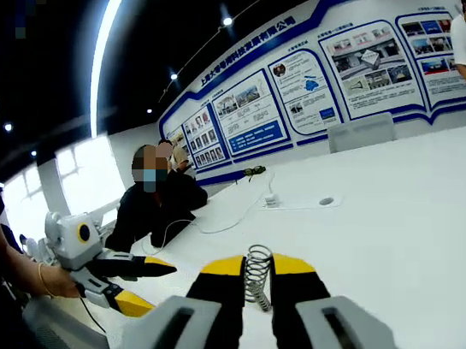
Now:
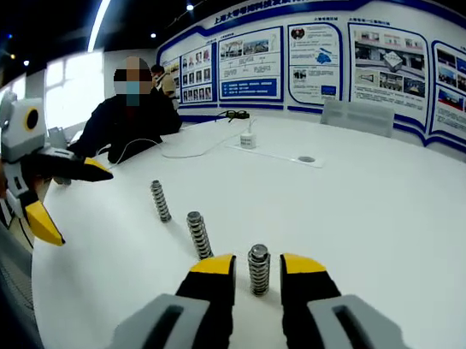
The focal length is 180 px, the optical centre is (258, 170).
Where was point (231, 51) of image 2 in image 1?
[226, 107]
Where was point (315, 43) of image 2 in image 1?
[298, 73]
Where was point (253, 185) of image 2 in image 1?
[288, 241]
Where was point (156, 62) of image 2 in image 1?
[161, 136]
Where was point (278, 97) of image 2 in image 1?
[285, 136]
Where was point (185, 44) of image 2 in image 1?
[181, 112]
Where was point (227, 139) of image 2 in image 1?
[253, 204]
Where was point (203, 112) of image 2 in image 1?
[221, 172]
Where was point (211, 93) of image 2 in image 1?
[222, 152]
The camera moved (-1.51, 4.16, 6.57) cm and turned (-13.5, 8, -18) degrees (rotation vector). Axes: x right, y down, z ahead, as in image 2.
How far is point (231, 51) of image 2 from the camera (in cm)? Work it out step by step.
Same point in image 1: (226, 107)
Lens distortion: too large to triangulate
Depth ~ 232.0 cm
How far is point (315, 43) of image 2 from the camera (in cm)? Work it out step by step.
Same point in image 1: (298, 73)
Lens distortion: too large to triangulate
Depth ~ 164.6 cm
